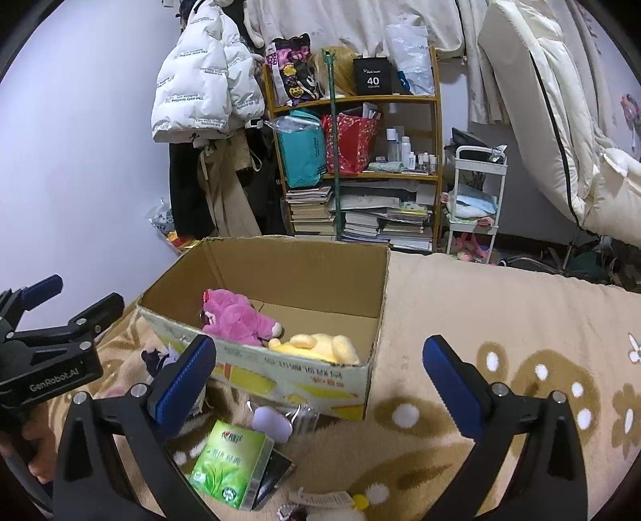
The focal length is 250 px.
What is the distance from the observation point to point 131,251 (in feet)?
3.057

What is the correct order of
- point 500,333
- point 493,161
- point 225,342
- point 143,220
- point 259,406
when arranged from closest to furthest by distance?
point 225,342 → point 259,406 → point 500,333 → point 493,161 → point 143,220

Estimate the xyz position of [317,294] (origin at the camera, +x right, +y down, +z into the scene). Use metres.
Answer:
(-0.002, 0.035, 0.309)

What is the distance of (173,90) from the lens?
1.829 ft

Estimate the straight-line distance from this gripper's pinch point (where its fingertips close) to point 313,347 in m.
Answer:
0.055

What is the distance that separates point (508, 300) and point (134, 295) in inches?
55.19

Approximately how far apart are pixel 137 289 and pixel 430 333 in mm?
1276

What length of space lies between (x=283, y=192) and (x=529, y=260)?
1.271 m

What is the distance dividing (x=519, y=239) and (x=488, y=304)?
1158mm

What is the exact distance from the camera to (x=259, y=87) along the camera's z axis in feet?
2.552

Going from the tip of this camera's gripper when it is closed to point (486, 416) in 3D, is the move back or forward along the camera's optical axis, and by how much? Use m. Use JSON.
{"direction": "back", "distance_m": 0.077}

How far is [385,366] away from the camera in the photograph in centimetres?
25.4

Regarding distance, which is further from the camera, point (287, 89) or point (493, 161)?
point (287, 89)

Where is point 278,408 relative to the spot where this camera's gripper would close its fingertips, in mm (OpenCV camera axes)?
(-41, 102, 81)

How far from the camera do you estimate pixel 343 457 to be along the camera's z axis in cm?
17.5

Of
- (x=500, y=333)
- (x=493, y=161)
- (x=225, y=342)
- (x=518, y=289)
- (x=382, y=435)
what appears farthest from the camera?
(x=493, y=161)

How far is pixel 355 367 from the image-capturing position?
0.141m

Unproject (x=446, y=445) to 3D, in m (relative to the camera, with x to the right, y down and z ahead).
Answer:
(0.119, 0.168, 0.163)

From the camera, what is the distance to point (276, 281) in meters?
0.317

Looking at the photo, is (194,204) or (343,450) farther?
(194,204)

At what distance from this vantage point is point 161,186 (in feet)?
3.318

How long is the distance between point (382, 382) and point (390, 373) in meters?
0.015

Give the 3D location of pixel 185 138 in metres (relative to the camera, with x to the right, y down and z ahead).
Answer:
(-0.487, -0.466, 0.716)

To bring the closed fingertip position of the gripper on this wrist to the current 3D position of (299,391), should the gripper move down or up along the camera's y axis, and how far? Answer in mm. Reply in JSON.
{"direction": "down", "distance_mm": 66}

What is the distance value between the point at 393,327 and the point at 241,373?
0.194 meters

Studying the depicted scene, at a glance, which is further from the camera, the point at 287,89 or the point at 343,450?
the point at 287,89

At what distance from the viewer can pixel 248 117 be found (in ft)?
2.676
